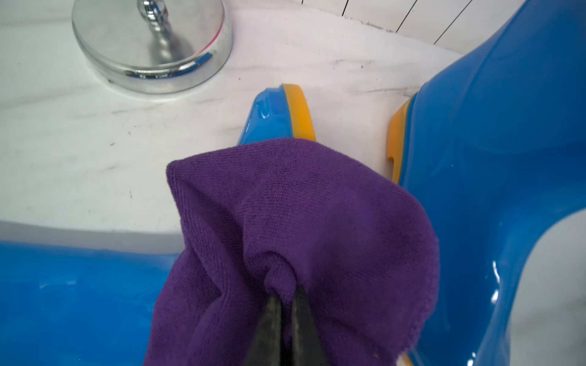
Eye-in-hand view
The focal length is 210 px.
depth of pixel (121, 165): 17.9 centimeters
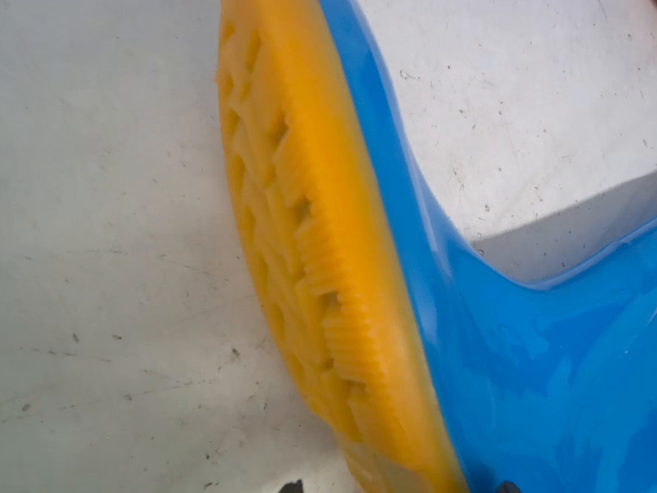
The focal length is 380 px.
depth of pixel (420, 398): 6.8 centimeters
